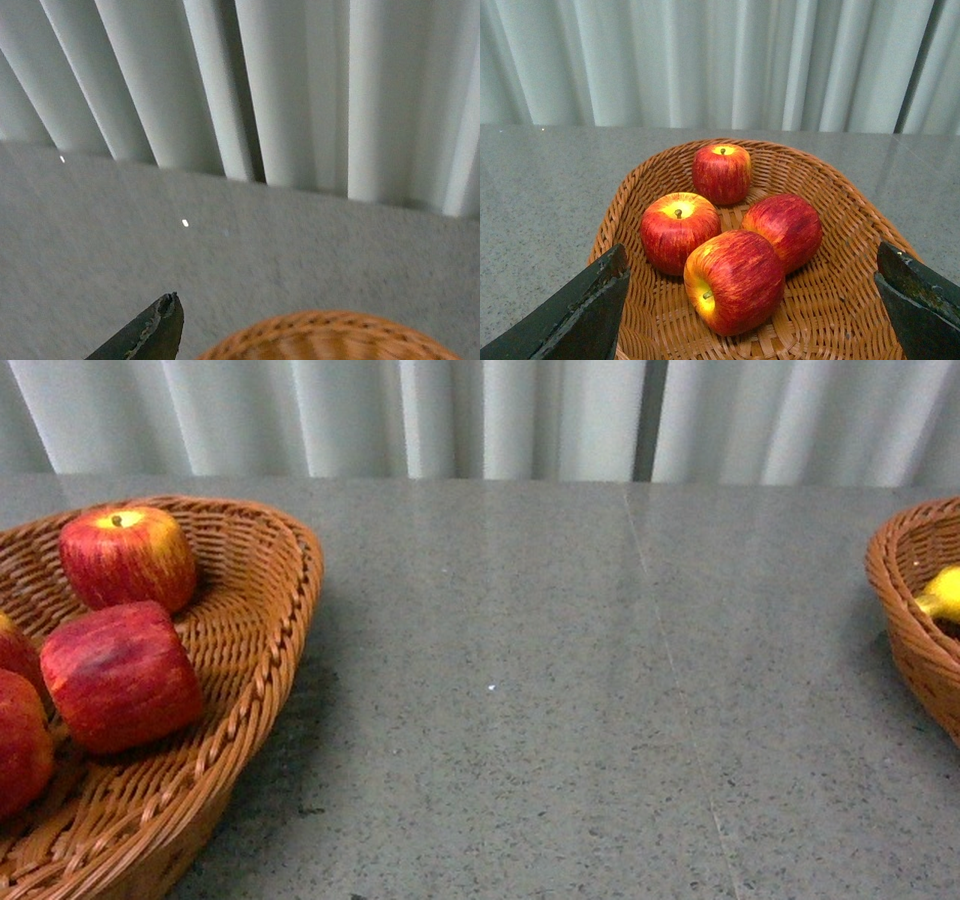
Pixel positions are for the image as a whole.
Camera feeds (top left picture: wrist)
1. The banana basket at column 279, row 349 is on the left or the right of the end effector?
Left
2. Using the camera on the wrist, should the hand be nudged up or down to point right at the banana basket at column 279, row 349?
Down
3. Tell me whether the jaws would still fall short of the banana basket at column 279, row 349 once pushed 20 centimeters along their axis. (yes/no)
No
